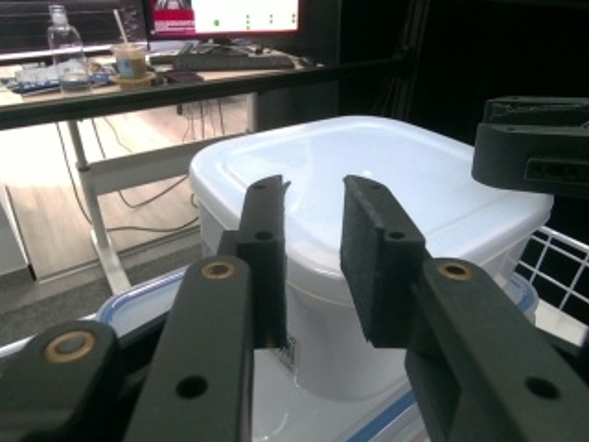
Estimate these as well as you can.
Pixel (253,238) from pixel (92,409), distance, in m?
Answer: 0.04 m
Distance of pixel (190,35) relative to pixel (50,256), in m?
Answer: 1.08 m
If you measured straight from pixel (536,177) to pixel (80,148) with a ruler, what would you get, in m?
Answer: 1.55 m
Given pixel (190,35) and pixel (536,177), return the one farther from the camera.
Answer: Pixel (190,35)
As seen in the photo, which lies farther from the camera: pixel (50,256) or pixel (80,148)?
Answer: Pixel (50,256)
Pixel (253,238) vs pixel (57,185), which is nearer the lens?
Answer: Pixel (253,238)
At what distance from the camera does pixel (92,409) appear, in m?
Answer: 0.05 m
